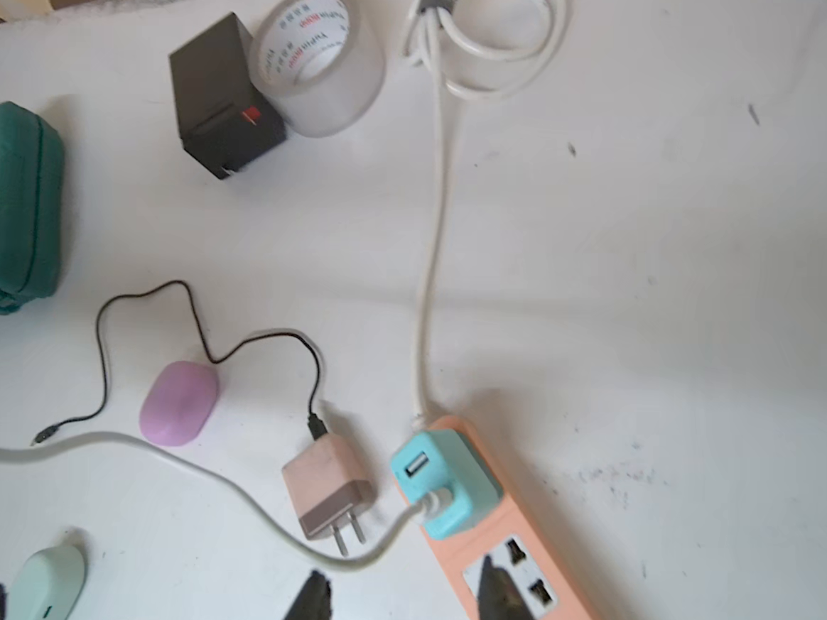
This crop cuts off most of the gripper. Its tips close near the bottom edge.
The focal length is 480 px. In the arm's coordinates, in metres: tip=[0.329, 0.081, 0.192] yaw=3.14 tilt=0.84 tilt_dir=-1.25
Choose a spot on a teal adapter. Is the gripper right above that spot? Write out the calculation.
Teal adapter: at (441, 488)
Going straight down, the gripper lands at: (505, 543)
Offset right in the picture ≈ -0.026 m
Offset up in the picture ≈ 0.024 m
Picture right, in the arm's axes = (cos(yaw), sin(yaw)) = (cos(3.14), sin(3.14)) = (-1.000, 0.002)
Picture up, in the arm's axes = (-sin(yaw), cos(yaw)) = (-0.002, -1.000)
Move = offset right * picture right + offset up * picture up = -0.026 * (-1.000, 0.002) + 0.024 * (-0.002, -1.000) = (0.026, -0.024) m
Target = tip + move = (0.329, 0.081) + (0.026, -0.024) = (0.355, 0.057) m
Length of the move = sqrt(0.026^2 + (-0.024)^2) = 0.035 m
Lined up (within 0.02 m)? 0.035 >= 0.02, so no
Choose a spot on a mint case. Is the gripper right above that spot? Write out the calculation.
Mint case: at (50, 588)
Going straight down, the gripper lands at: (505, 543)
Offset right in the picture ≈ -0.324 m
Offset up in the picture ≈ -0.039 m
Picture right, in the arm's axes = (cos(yaw), sin(yaw)) = (cos(3.14), sin(3.14)) = (-1.000, 0.002)
Picture up, in the arm's axes = (-sin(yaw), cos(yaw)) = (-0.002, -1.000)
Move = offset right * picture right + offset up * picture up = -0.324 * (-1.000, 0.002) + (-0.039) * (-0.002, -1.000) = (0.324, 0.038) m
Target = tip + move = (0.329, 0.081) + (0.324, 0.038) = (0.653, 0.119) m
Length of the move = sqrt(0.324^2 + 0.038^2) = 0.326 m
Lined up (within 0.02 m)? 0.326 >= 0.02, so no
